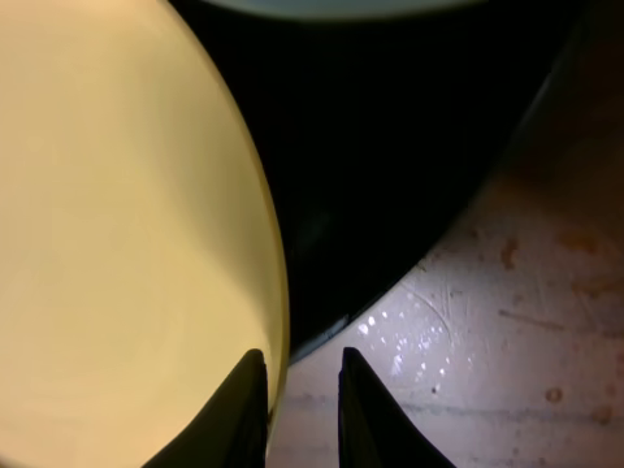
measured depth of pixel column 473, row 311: 11.3 cm.
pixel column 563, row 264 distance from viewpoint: 10.4 cm.
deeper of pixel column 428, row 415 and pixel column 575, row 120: Pixel column 428, row 415.
